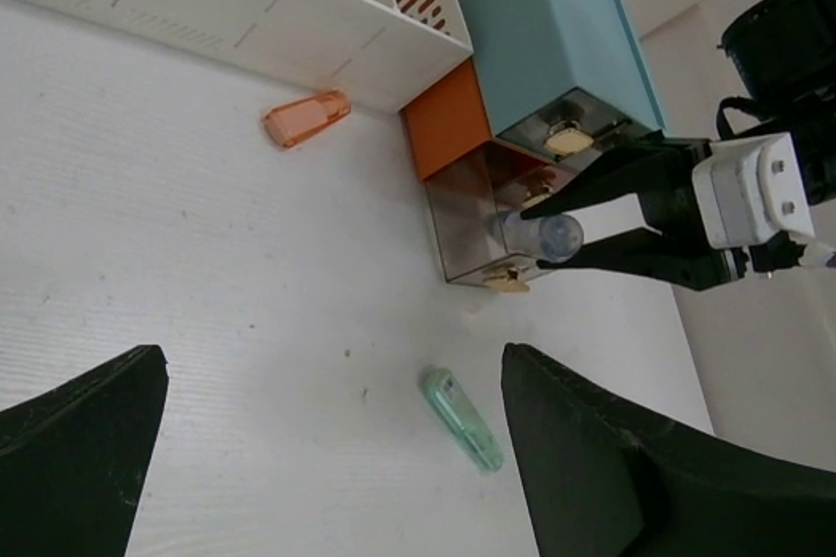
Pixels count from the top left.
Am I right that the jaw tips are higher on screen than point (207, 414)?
yes

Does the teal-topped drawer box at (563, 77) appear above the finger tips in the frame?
yes

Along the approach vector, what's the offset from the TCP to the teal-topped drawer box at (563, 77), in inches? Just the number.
11.3

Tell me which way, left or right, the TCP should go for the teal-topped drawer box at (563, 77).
right

